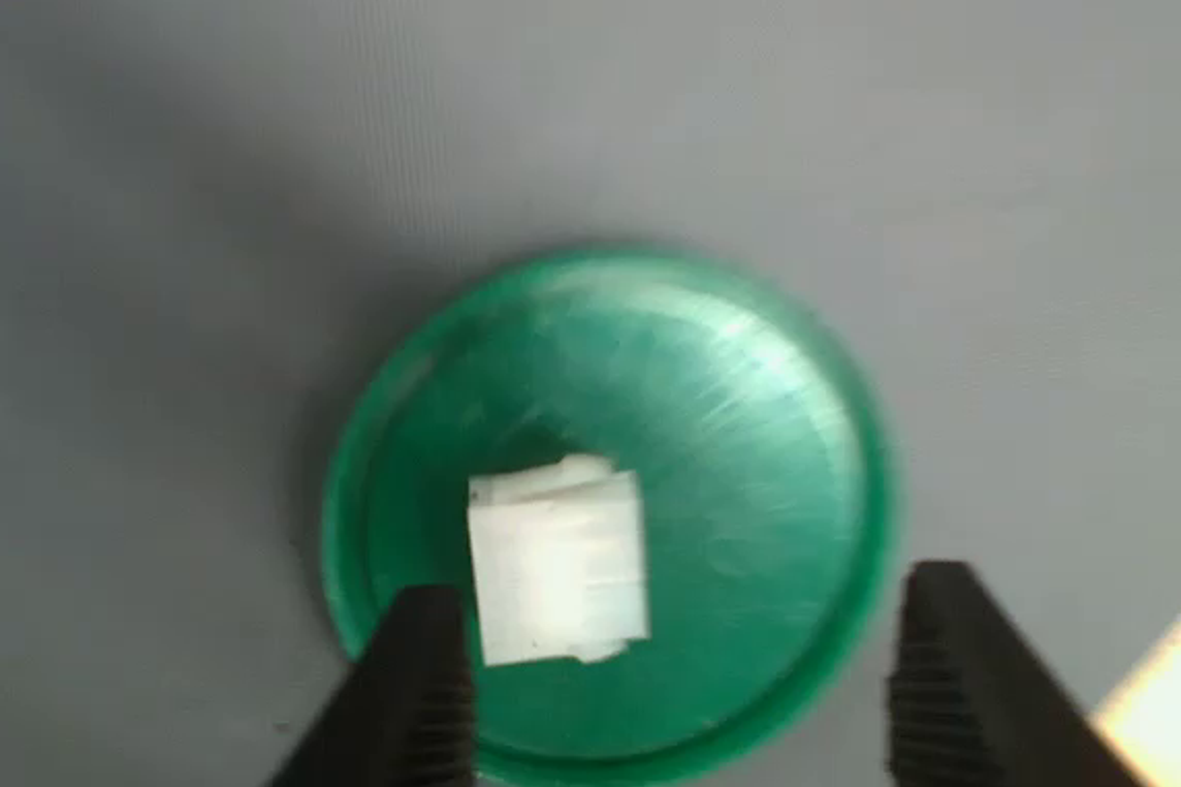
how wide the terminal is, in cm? around 2.5cm
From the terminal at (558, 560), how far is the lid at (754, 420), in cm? around 3.7cm
